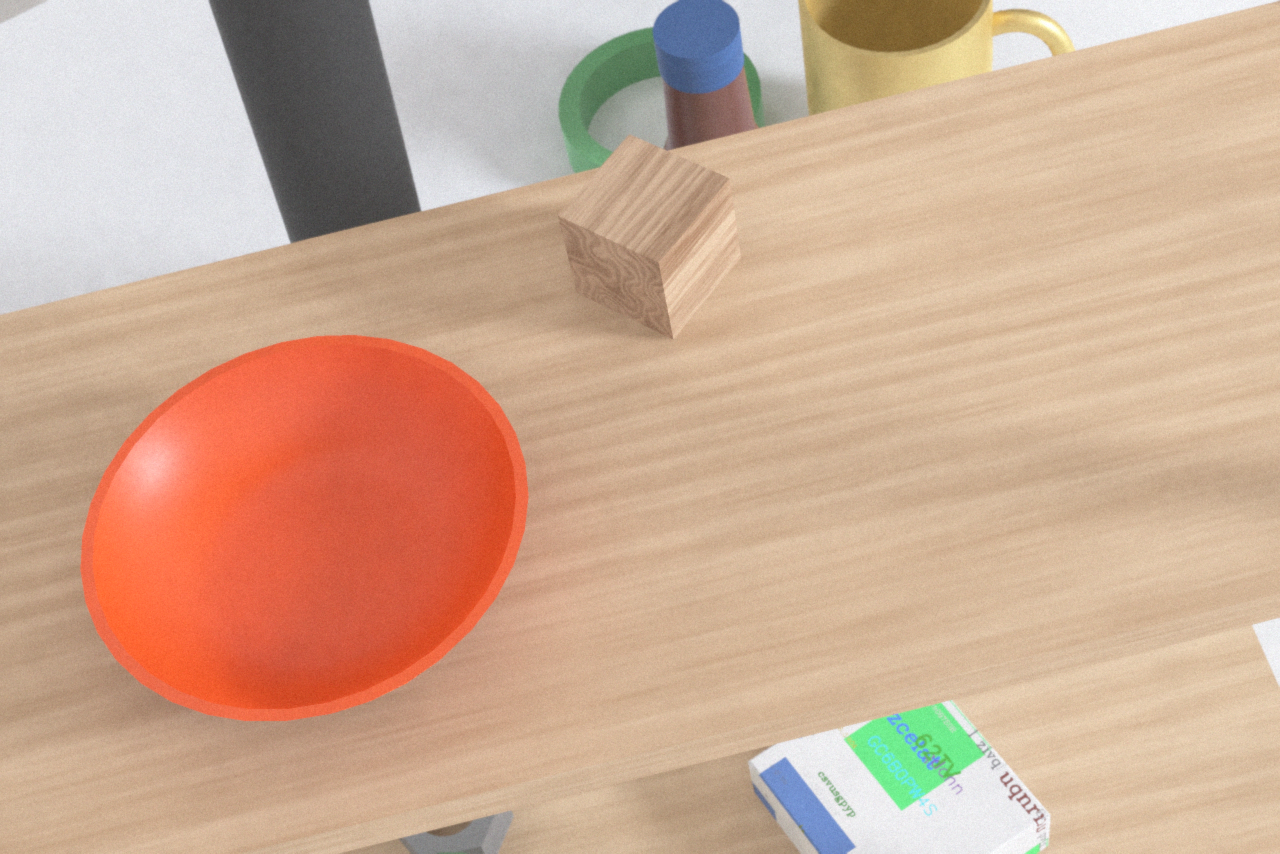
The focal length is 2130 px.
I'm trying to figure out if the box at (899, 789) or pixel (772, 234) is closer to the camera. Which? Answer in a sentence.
The closer one is pixel (772, 234).
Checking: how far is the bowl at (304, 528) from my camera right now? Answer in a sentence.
The camera is 531 millimetres from the bowl at (304, 528).
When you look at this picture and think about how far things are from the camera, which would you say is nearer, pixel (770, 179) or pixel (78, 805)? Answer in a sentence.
It looks like pixel (78, 805) is nearer.
